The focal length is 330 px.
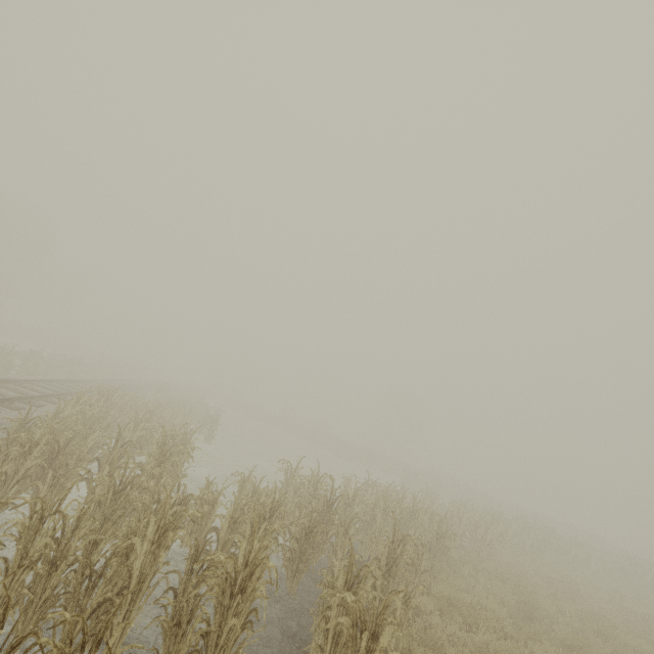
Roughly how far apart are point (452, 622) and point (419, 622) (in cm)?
114

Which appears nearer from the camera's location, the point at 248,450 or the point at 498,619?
the point at 498,619

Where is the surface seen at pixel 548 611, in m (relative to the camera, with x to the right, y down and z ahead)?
(6.81, 8.76, 10.06)

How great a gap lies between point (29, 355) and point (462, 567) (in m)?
24.9

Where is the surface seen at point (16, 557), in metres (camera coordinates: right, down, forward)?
(-3.60, 2.68, 3.80)

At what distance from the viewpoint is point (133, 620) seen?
399 cm

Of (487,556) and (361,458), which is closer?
(487,556)

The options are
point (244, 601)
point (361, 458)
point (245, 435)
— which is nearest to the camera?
point (244, 601)

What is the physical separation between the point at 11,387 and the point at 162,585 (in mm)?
10679

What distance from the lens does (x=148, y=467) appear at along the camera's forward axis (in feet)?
23.1

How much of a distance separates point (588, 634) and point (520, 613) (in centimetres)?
155

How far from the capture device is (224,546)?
6.14 metres

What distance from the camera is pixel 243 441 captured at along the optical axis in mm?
25516

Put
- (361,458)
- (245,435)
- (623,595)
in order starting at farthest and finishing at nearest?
(361,458) → (245,435) → (623,595)

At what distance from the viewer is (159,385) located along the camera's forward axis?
80.6 ft

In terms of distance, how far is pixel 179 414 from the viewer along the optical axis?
53.9 feet

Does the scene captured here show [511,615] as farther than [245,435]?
No

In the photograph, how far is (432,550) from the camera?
9.90 meters

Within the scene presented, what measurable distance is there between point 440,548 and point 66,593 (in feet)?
31.0
